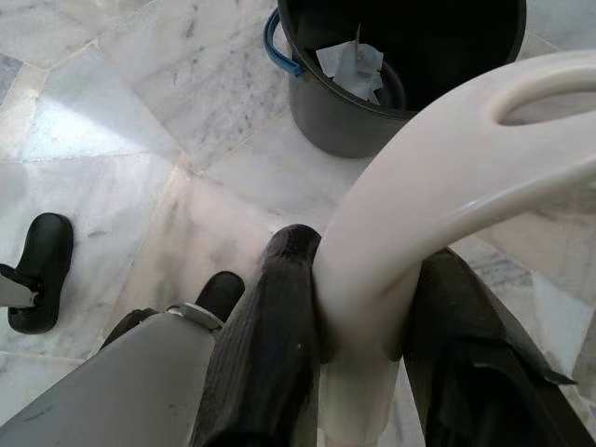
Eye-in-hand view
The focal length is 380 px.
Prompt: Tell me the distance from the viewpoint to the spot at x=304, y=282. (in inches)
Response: 2.5

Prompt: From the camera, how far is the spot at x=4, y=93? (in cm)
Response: 64.5

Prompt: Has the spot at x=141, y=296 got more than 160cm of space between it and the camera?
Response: no

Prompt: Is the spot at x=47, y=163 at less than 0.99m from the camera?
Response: yes

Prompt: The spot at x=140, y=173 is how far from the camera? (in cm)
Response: 65.0

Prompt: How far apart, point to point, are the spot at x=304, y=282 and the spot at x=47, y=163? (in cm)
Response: 72.3

